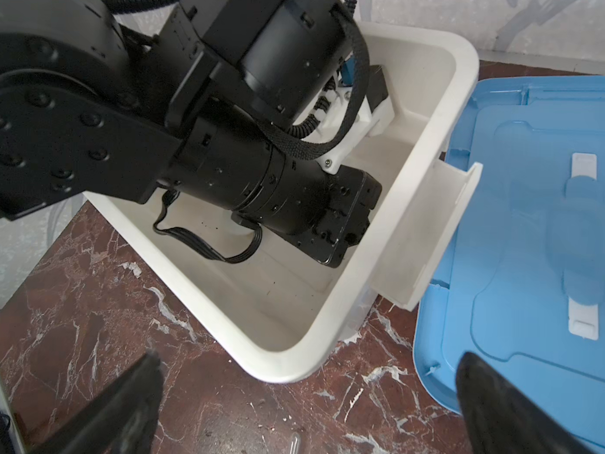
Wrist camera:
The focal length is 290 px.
<question>Would a move to the left bring the gripper in line with the blue lid?</question>
<answer>No</answer>
<question>Along the gripper's forward direction, how far do the fingertips have left to the blue lid (cm)? No need to be exact.</question>
<answer>15cm</answer>
